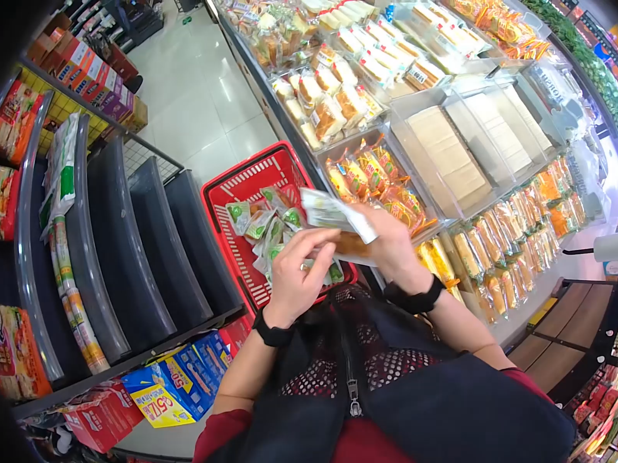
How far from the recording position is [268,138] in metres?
1.537

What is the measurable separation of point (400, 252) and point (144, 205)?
1321mm

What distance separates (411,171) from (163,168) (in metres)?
1.425

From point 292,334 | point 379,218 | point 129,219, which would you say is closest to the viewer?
point 292,334

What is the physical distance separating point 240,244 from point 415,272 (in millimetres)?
606

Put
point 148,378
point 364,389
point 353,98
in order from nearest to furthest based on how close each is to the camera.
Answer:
point 364,389 → point 353,98 → point 148,378

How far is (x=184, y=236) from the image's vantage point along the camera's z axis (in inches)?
56.87

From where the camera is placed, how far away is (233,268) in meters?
0.681

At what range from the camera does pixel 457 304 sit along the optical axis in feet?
0.930

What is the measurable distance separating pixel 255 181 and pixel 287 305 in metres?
0.606

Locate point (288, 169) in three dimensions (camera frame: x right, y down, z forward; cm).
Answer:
(-7.5, -22.4, 84.2)

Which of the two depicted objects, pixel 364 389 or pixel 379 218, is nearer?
pixel 364 389

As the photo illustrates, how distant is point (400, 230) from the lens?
0.305 meters

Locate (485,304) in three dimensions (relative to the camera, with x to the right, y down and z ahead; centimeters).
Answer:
(42.4, 17.5, 43.8)

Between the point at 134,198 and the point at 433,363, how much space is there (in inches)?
60.52

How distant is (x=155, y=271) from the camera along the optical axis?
109.7 cm

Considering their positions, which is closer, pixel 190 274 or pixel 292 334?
pixel 292 334

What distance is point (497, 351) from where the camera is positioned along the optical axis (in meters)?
0.241

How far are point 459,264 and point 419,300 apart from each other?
324mm

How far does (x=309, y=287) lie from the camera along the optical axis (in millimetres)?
279

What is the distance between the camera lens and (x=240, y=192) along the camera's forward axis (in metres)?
0.826

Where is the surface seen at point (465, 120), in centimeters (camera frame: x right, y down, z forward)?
(40.8, -30.5, 48.2)

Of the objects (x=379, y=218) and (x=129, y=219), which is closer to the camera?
(x=379, y=218)
